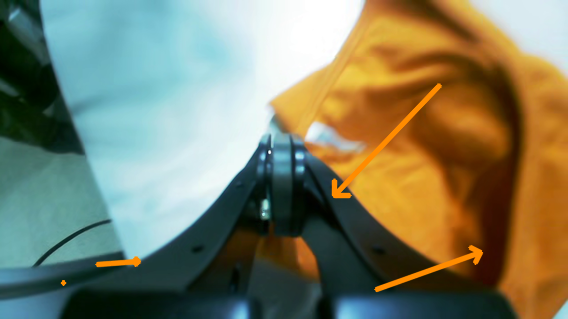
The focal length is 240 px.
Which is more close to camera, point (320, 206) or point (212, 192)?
Point (320, 206).
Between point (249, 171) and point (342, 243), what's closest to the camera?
Point (342, 243).
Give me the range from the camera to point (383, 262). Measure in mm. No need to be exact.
About 56 millimeters.
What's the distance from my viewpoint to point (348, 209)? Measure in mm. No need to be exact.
About 76 millimeters.
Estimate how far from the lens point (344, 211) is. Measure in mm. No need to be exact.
About 75 millimeters.
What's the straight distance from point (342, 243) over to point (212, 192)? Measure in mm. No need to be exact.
About 142 millimeters.
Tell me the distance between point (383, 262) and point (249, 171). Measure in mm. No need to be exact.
About 56 millimeters.
